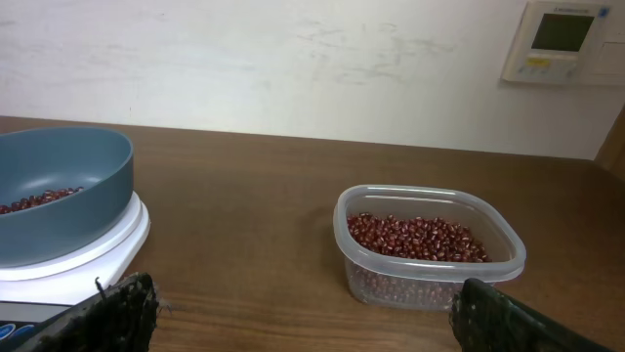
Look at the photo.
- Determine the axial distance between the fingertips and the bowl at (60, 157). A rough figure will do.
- about 25 cm
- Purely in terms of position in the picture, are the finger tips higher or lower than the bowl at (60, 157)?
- lower
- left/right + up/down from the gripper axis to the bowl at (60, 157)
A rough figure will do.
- left: 28 cm, down: 6 cm
